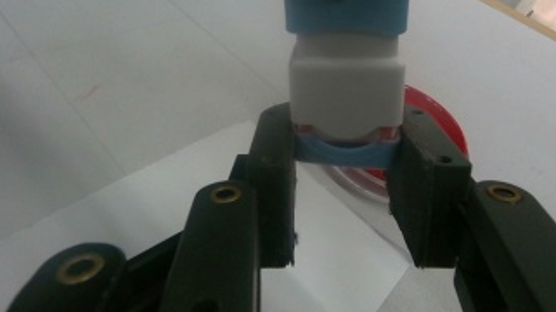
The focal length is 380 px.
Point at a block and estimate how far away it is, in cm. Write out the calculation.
Pixel: (345, 87)
Endpoints: (290, 87), (404, 87)
Size in pixels = 404 - 290 = 114 px
True size ≈ 2.6 cm
Distance = focal length × true size / size in pixels = 380 × 2.6 / 114 = 8.7 cm
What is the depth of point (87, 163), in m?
0.152
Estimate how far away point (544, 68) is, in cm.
31.8
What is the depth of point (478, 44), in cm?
32.1
